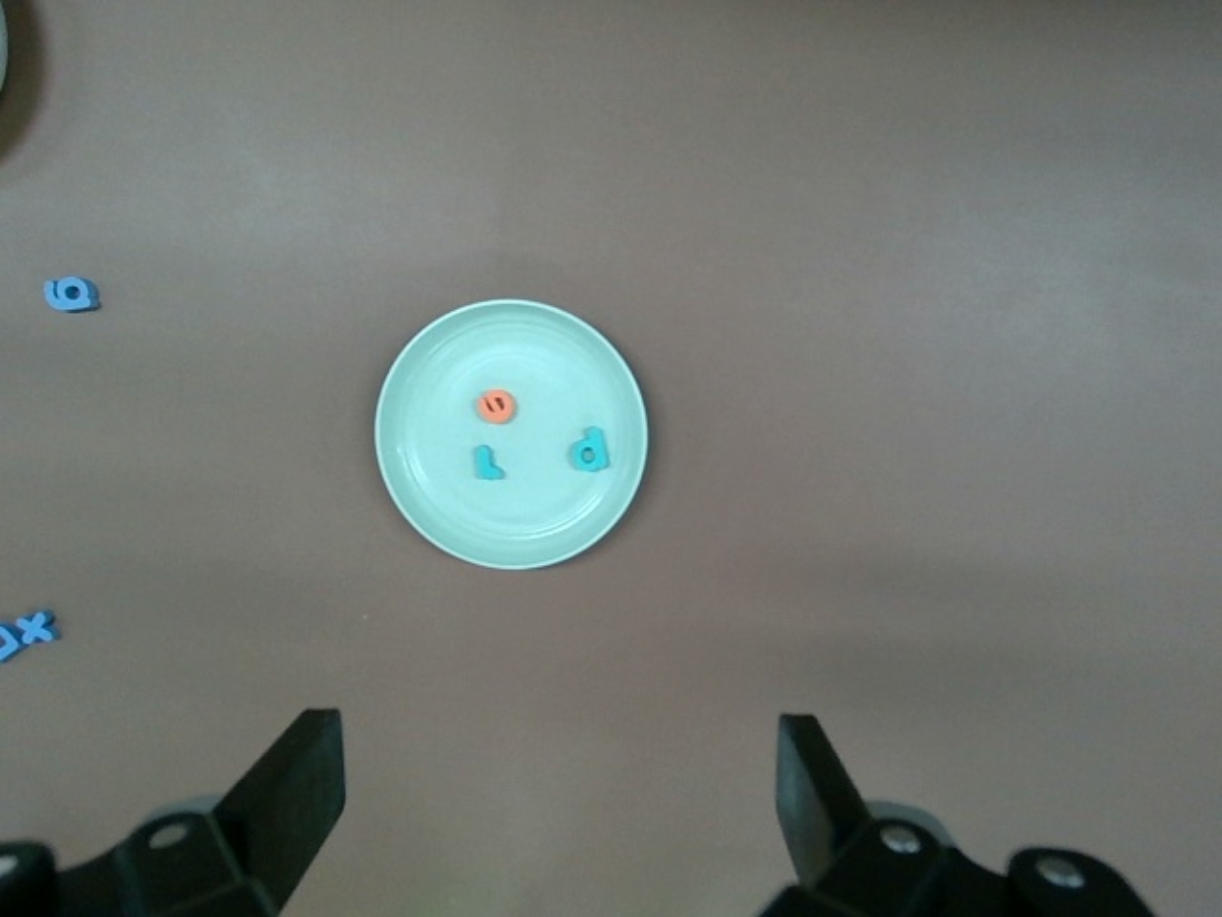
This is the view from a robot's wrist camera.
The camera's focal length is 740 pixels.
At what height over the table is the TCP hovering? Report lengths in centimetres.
40.8 centimeters
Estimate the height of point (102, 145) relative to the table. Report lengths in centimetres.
0.0 centimeters
